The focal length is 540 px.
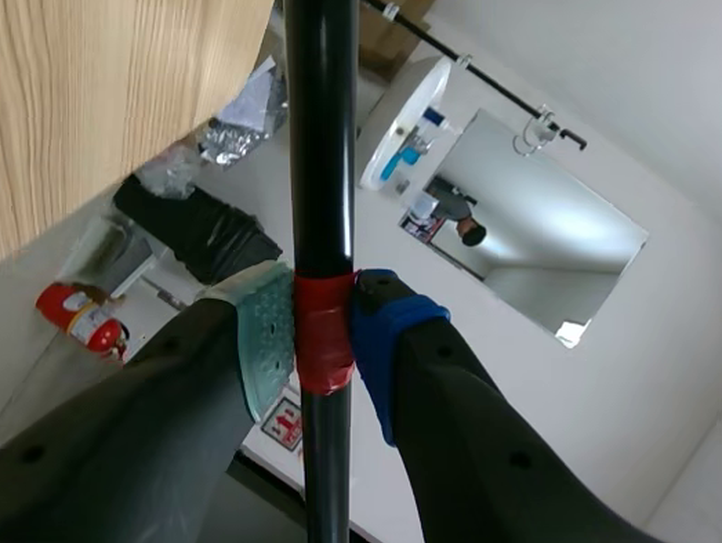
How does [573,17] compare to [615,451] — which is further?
[615,451]

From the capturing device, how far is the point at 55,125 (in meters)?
0.28

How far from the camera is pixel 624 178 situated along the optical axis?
229.7cm

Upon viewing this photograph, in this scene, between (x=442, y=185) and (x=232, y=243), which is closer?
(x=232, y=243)

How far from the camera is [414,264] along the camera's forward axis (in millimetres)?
2352

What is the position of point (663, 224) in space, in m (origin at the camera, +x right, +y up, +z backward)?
(1.307, 0.203, -2.285)

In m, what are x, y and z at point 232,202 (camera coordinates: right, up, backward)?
(-0.562, 0.303, -2.386)

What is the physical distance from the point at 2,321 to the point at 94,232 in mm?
439

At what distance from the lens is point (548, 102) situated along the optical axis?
229.0 centimetres

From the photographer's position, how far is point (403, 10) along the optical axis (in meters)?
2.11

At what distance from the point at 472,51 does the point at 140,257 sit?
1.64 meters

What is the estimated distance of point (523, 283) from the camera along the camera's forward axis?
7.828ft

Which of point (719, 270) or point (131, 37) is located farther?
point (719, 270)

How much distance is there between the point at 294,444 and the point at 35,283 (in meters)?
1.19

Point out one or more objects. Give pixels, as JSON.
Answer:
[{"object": "rod", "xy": [320, 122]}]

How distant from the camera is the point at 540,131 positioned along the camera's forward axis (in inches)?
88.40

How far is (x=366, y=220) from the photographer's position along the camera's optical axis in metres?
2.36

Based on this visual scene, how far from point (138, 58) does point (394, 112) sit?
5.626 ft
